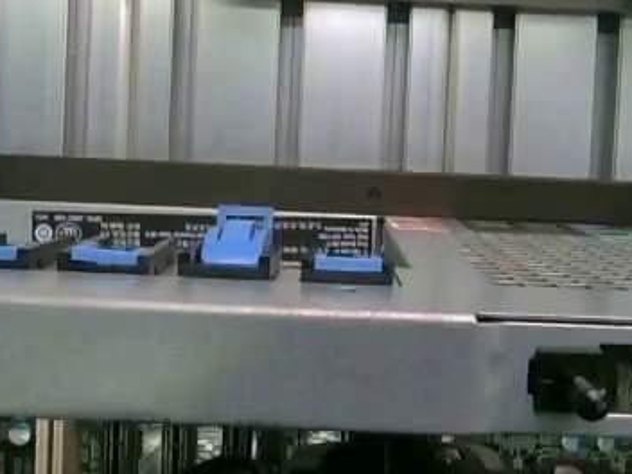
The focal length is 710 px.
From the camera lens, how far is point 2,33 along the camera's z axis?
0.859ft

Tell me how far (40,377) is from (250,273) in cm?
3.6

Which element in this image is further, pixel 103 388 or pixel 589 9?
pixel 589 9

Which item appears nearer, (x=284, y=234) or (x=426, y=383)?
(x=426, y=383)

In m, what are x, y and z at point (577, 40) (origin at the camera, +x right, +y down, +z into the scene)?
(0.099, -0.074, 0.257)

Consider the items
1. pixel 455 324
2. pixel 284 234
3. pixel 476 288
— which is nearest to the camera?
pixel 455 324

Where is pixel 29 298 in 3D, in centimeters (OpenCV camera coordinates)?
(-3.9, 0.8, 10.0)

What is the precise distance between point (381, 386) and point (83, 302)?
43 millimetres

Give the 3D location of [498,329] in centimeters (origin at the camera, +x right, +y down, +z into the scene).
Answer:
(2.5, 1.3, 9.8)

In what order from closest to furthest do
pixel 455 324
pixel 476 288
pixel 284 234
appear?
pixel 455 324
pixel 476 288
pixel 284 234

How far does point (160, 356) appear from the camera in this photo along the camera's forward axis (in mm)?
99

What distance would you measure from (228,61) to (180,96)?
2.2cm

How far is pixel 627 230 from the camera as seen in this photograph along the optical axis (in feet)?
0.761

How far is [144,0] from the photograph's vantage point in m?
0.259

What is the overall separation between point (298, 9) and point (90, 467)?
181 millimetres

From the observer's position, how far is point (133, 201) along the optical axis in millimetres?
253

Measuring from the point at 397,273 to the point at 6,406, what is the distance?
2.66 inches

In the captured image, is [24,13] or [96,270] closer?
[96,270]

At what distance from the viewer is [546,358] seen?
0.319ft

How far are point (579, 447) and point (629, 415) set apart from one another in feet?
0.539

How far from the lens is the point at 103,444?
0.258 meters

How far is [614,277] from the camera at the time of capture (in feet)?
0.456

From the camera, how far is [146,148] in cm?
26.5
